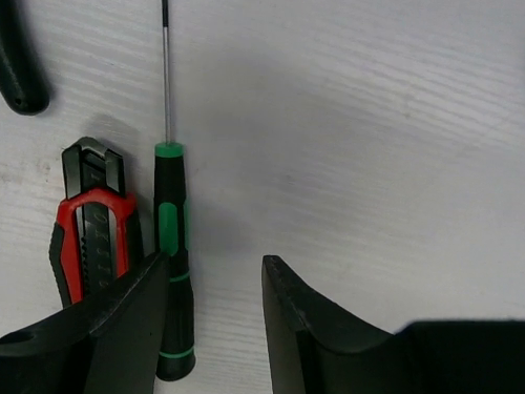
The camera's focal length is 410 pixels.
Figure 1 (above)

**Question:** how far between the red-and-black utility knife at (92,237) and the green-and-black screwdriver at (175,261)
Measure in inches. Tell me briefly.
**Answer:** 1.2 inches or so.

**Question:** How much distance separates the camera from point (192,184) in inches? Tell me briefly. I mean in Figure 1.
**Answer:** Close to 5.9 inches.

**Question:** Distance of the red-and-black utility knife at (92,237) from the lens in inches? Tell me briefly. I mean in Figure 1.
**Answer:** Approximately 5.4 inches.

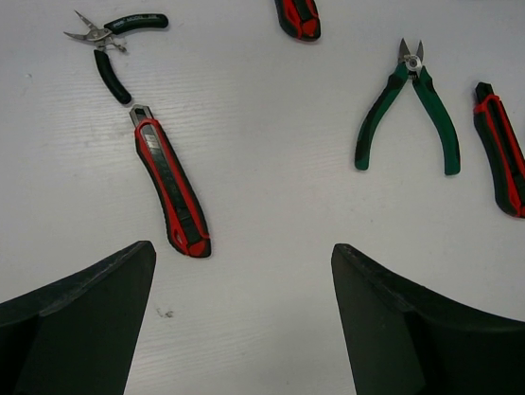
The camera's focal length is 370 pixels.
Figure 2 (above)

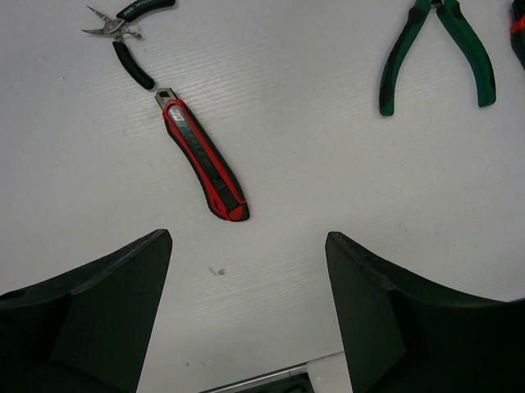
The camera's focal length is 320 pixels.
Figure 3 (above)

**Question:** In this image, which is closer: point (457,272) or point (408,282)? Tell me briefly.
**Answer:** Looks like point (408,282).

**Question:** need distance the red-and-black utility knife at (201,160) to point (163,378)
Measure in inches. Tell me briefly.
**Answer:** Straight line: 10.4 inches.

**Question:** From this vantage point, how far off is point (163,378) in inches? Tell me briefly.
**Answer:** The depth is 14.9 inches.

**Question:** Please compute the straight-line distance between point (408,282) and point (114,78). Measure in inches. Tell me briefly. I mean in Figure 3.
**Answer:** Around 13.7 inches, point to point.

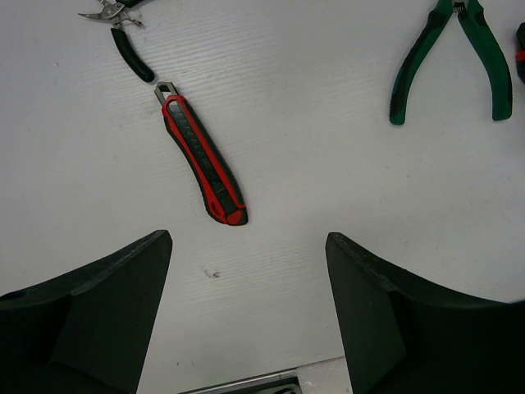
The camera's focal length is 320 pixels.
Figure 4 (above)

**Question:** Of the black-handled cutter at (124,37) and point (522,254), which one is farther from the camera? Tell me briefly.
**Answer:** That's point (522,254).

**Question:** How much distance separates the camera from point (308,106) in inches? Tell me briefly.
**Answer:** It's about 12.6 inches away.

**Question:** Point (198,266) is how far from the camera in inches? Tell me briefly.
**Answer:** 13.9 inches.

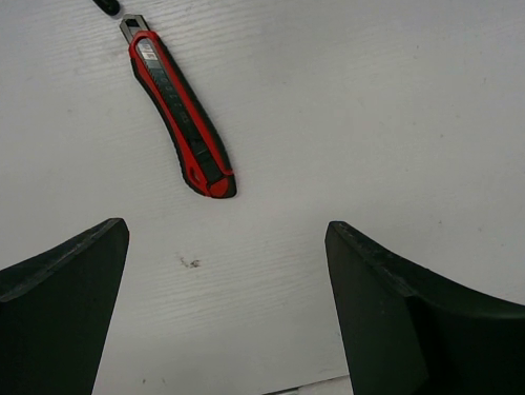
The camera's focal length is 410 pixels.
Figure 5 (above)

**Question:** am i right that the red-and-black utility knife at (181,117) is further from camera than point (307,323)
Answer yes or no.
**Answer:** no

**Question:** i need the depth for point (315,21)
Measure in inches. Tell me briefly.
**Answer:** About 12.5 inches.

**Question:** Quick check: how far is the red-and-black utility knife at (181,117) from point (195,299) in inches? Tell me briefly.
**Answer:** approx 6.2 inches

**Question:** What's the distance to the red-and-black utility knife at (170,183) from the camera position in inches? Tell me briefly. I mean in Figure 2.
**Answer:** 13.9 inches.

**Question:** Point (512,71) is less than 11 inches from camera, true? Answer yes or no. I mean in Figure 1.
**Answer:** yes

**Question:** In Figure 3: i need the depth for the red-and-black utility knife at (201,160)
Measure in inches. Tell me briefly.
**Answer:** Maybe 13.0 inches.

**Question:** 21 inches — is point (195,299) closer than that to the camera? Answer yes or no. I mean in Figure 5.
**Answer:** yes

